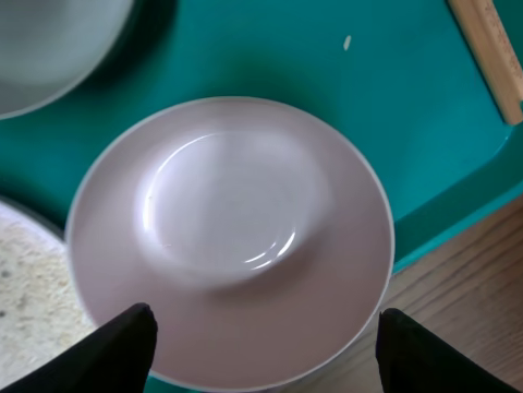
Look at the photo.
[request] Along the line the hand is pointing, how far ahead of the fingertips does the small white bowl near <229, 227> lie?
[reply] Close to 75mm.
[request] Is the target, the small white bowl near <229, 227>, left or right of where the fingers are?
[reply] Hmm, left.
